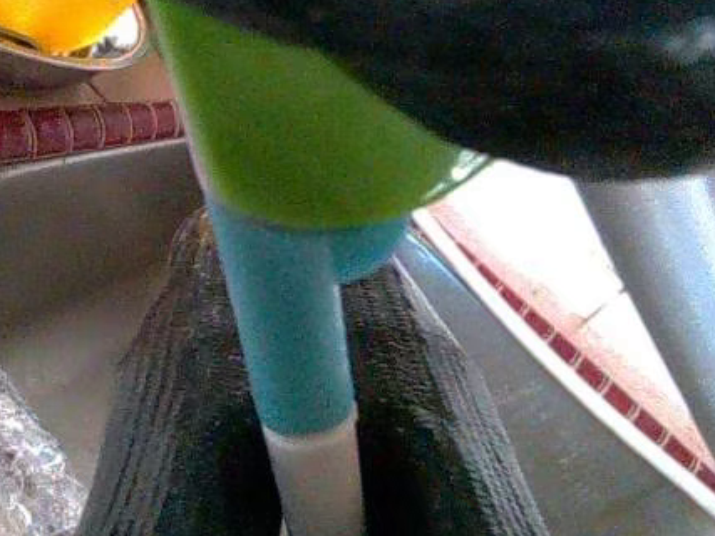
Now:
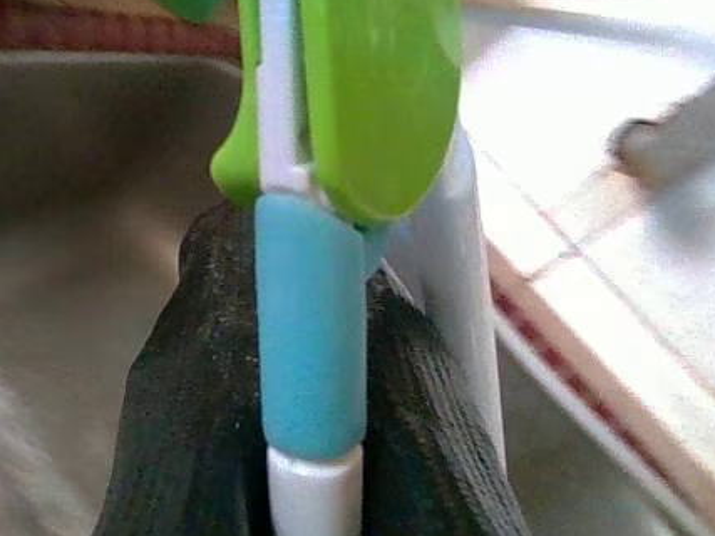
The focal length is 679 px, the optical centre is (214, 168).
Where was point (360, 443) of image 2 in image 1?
on the gripper
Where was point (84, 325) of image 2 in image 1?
hidden
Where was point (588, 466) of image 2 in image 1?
[667, 508]
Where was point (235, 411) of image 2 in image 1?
on the gripper
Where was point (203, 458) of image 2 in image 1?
on the gripper
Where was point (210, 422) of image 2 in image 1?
on the gripper
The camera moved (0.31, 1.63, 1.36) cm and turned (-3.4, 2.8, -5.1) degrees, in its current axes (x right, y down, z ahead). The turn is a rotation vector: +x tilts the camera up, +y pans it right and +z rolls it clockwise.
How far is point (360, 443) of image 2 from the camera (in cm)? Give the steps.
In image 1: it moves with the camera, so can't triangulate
Depth by eye ≈ 5.9 cm
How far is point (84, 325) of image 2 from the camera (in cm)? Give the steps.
In image 1: hidden, so can't triangulate
Depth by eye ≈ 38.4 cm
